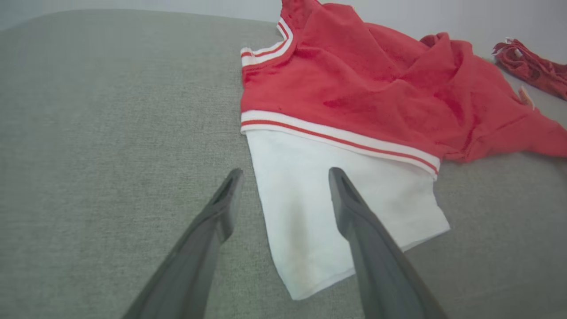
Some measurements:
(1) checking depth order, the spot at pixel (469, 89) or the spot at pixel (254, 293) nearer the camera?
Solution: The spot at pixel (254, 293).
(2) checking depth order, the spot at pixel (132, 15) or the spot at pixel (308, 91) nearer the camera?
Solution: The spot at pixel (308, 91).
(3) checking depth order, the spot at pixel (459, 297) or the spot at pixel (516, 243) nearer the camera?
Solution: The spot at pixel (459, 297).
